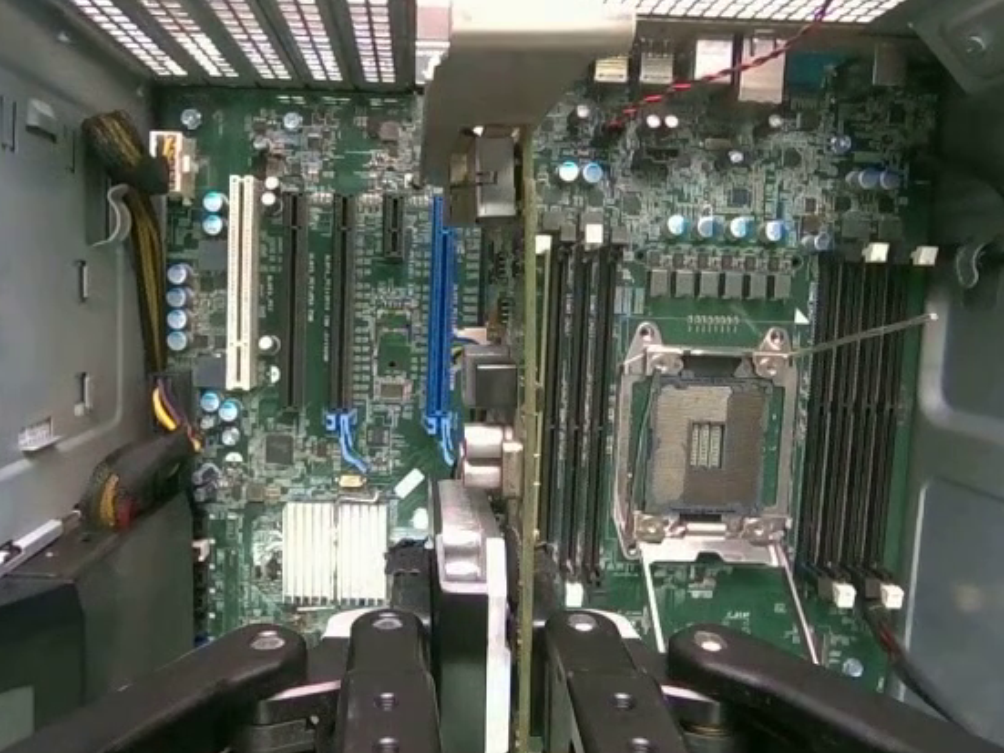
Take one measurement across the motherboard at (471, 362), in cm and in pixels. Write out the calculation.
Real size ≈ 31.8 cm
Edge pixels: (172, 356), (913, 373)
Size in pixels = √((913 - 172)² + (373 - 356)²) = 741 px
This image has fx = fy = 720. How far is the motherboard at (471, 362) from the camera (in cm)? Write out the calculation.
Depth = focal length × real size / size in pixels = 720 × 31.8 / 741 = 30.9 cm
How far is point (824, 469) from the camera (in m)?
0.308
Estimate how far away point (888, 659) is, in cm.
31.1
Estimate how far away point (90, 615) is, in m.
0.200
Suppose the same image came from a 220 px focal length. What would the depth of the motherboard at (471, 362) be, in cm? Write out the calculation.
Depth = focal length × real size / size in pixels = 220 × 31.8 / 741 = 9.4 cm
